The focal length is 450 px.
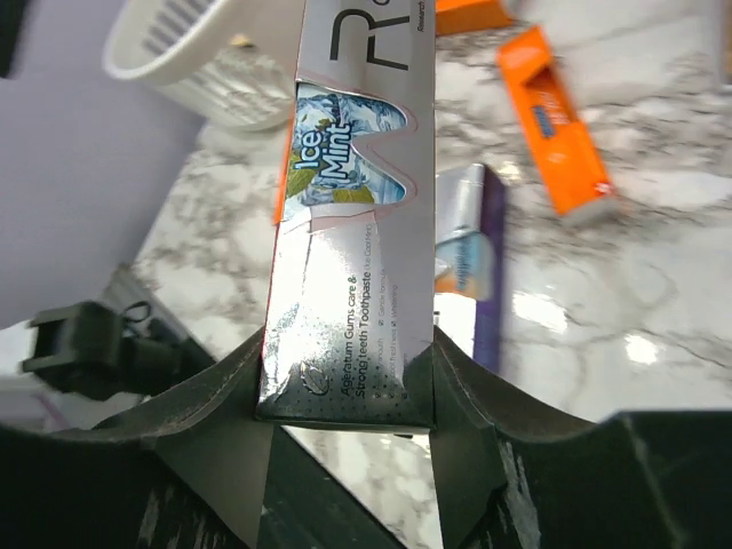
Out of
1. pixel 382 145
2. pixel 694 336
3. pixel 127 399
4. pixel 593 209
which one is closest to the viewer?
pixel 382 145

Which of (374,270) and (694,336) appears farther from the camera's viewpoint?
(694,336)

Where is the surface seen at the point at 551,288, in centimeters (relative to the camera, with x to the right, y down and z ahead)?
(12.4, 0.8, 30.4)

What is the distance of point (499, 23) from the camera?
399mm

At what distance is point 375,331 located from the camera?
0.120 meters

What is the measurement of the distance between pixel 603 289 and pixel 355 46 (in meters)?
0.221

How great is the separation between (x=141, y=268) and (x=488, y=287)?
58.4cm

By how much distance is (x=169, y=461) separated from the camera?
0.200 feet

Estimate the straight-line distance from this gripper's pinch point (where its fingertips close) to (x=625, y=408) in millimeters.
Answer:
197

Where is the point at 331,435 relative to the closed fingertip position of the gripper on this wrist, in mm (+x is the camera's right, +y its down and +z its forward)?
(-26, 113, 226)

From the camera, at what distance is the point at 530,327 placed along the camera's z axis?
11.99 inches

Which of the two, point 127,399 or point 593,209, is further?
point 127,399

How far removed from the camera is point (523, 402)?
8.3cm

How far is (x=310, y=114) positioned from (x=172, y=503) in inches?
4.56

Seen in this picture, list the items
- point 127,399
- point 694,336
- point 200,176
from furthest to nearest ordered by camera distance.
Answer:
point 200,176 → point 127,399 → point 694,336

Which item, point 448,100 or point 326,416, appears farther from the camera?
point 448,100

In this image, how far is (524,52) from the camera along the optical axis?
0.340 m

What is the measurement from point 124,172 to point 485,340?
0.640 m

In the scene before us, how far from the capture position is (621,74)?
1.057 feet

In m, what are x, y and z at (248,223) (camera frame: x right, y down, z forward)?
(-0.148, -0.065, 0.551)

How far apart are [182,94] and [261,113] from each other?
0.107 metres

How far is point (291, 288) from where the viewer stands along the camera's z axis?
12.5cm

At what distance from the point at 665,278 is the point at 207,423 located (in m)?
0.279

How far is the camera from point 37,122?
1.975 feet

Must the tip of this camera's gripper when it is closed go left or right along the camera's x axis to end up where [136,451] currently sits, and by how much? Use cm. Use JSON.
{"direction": "left", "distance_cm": 2.2}

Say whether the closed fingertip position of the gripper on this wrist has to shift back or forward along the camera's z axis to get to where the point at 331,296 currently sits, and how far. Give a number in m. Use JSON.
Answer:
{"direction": "back", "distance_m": 0.026}

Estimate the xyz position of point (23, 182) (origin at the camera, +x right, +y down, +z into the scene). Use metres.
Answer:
(-0.478, -0.131, 0.613)
